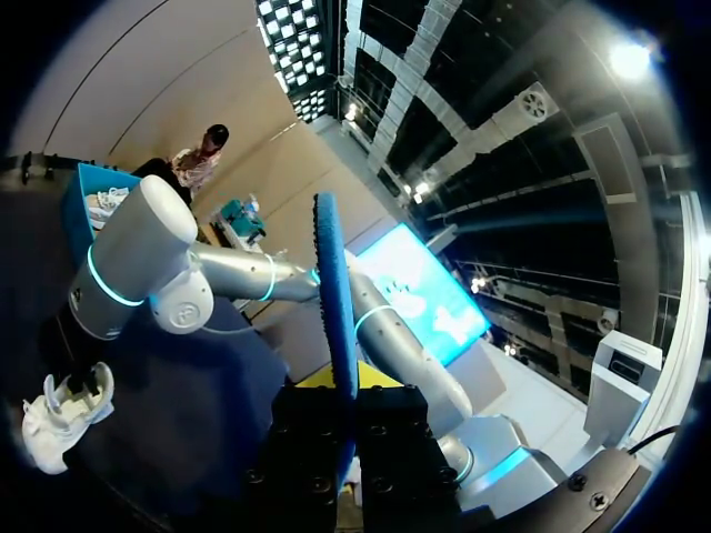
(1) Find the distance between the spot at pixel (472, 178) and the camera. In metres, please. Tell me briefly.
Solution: The estimated depth of the spot at pixel (472, 178) from the camera is 4.215 m.
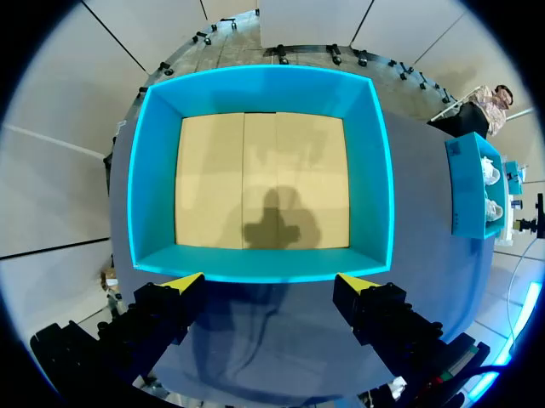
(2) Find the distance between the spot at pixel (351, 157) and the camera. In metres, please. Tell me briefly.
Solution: The estimated depth of the spot at pixel (351, 157) from the camera is 0.322 m.
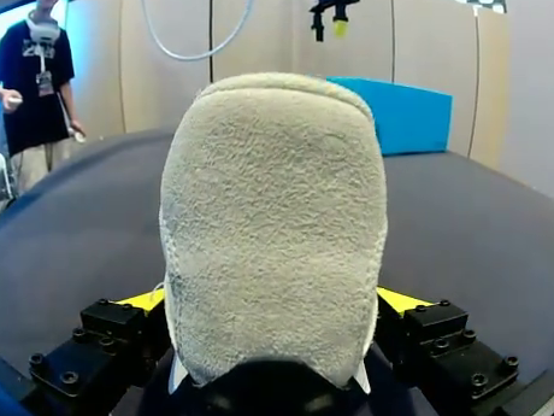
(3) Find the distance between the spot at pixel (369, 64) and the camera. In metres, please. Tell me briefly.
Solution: The estimated depth of the spot at pixel (369, 64) from the camera is 1.676 m.
